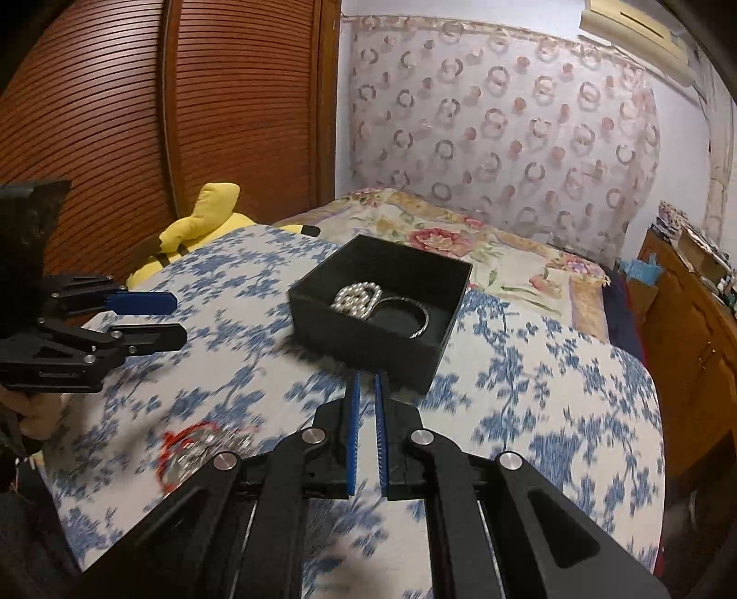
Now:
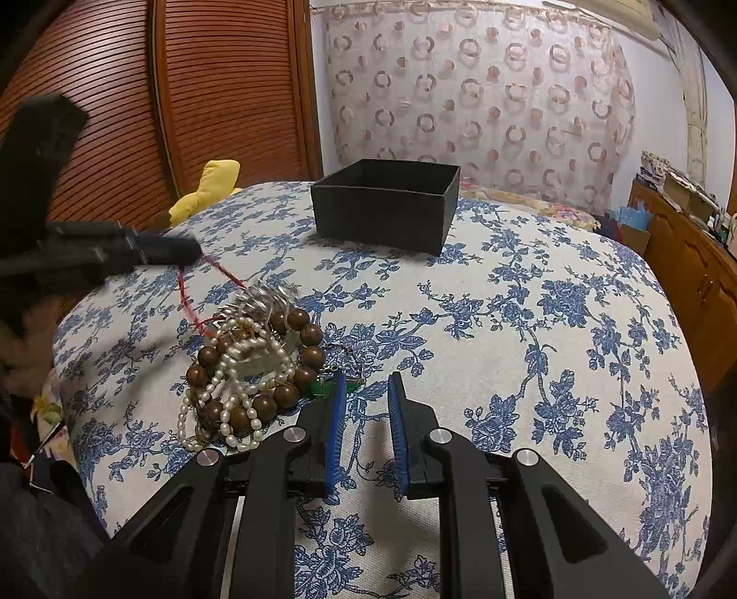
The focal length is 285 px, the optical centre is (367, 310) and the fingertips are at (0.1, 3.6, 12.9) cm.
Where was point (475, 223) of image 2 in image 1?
[476, 336]
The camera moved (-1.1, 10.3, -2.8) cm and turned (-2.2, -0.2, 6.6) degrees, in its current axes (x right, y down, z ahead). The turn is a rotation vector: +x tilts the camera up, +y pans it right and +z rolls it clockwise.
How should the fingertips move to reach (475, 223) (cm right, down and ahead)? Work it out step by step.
Match in image 1: (476, 336)
Lens distortion: too large to triangulate
Estimated depth ≈ 30.1 cm
Right of the camera ≈ 12.5 cm
Down from the camera ≈ -10.1 cm
Offset = (right, down, depth) - fingertips = (12.5, -10.1, 30.1) - (0.1, 3.6, 12.9) = (12.4, -13.7, 17.2) cm
If I closed now, would that point be between the fingertips? no
